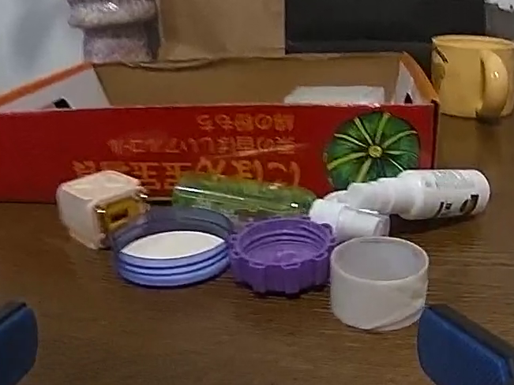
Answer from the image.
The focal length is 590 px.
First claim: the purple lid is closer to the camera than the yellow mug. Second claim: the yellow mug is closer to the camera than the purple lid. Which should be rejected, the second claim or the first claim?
the second claim
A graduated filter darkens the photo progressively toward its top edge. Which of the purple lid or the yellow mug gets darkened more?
the yellow mug
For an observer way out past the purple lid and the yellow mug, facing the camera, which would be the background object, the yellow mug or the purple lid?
the purple lid
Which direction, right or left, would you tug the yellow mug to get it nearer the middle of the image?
left
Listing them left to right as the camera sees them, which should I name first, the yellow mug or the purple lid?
the purple lid
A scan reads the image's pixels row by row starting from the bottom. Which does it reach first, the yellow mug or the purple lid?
the purple lid
